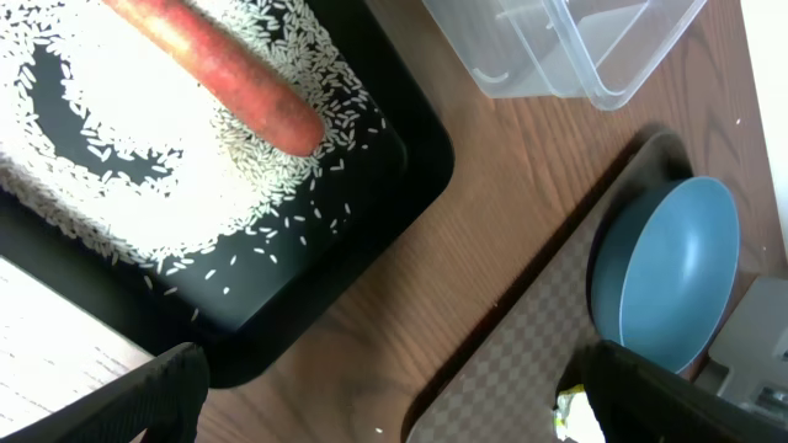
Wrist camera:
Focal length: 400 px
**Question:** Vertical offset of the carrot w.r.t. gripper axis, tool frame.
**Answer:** 49 millimetres up.

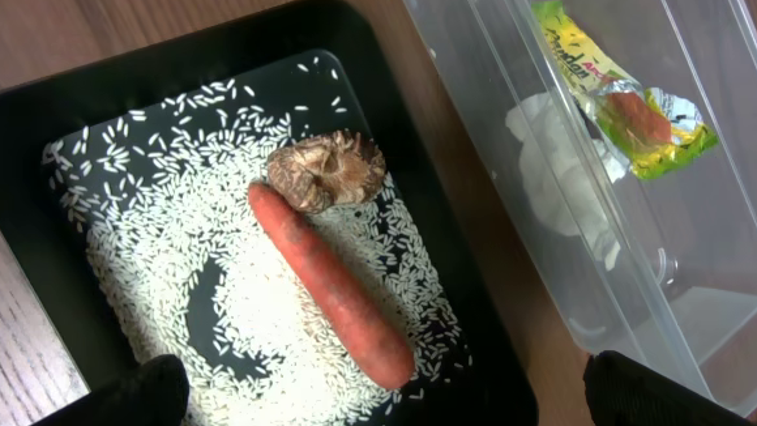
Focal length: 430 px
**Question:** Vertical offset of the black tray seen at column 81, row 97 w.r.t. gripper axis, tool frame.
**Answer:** 41 millimetres up.

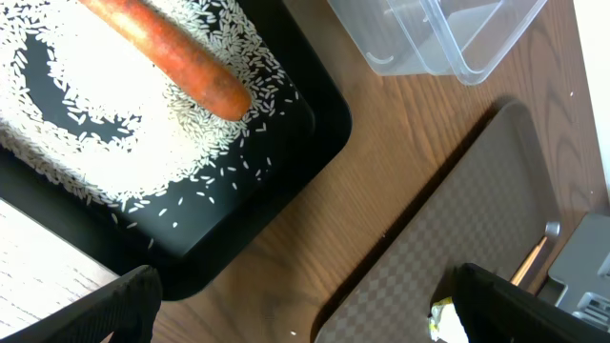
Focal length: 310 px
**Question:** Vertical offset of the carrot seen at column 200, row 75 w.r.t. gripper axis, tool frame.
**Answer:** 42 millimetres up.

